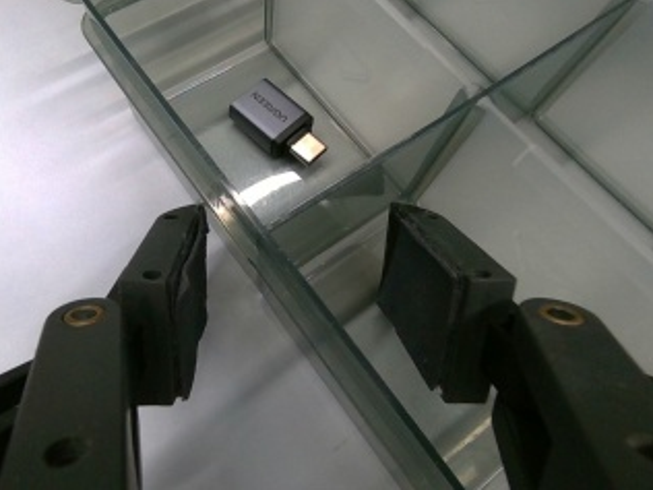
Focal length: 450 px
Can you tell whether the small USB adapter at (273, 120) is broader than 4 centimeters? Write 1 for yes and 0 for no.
0
